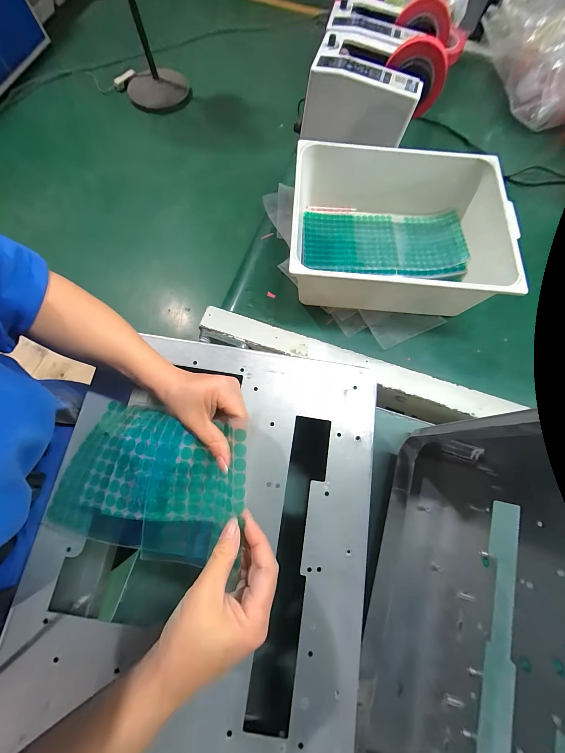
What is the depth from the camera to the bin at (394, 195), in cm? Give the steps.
Edge pixels: (290, 229), (519, 229)
True size parallel to the image plane ≈ 41.6 cm
Size in pixels = 519 - 290 = 229 px
Focal length ≈ 270 px
Distance = focal length * true size / size in pixels = 270 * 41.6 / 229 = 49.0 cm
